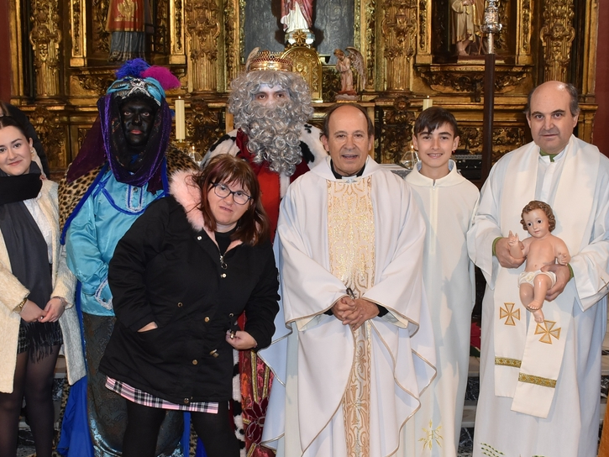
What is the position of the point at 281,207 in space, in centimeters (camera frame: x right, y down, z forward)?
(-10, -9, 309)

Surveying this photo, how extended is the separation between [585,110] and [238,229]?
6.58 meters

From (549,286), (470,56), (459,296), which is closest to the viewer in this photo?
(549,286)

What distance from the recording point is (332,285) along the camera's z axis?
2847 mm

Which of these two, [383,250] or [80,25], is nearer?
[383,250]

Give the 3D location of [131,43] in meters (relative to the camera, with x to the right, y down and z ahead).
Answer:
(-2.06, -2.20, 8.26)

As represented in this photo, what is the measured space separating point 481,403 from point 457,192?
96 centimetres

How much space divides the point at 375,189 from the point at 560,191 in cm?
77

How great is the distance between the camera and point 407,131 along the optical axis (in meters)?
8.17

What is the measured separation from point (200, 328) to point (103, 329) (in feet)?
1.89

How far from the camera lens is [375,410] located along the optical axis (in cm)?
293

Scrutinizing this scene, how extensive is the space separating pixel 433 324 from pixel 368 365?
16.7 inches

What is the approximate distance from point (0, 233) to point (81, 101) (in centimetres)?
595

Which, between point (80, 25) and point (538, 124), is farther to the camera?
point (80, 25)

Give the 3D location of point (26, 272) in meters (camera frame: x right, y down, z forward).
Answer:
(-1.22, 0.19, 3.02)

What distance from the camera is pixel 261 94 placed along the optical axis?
3.37 m

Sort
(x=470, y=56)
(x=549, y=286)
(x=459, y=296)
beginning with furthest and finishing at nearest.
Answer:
(x=470, y=56)
(x=459, y=296)
(x=549, y=286)

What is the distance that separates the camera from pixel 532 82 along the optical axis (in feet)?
27.6

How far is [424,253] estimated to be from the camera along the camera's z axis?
321cm

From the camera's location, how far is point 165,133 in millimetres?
2993

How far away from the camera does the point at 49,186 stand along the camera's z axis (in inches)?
125

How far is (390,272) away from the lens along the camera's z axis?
290cm

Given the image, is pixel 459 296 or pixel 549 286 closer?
pixel 549 286
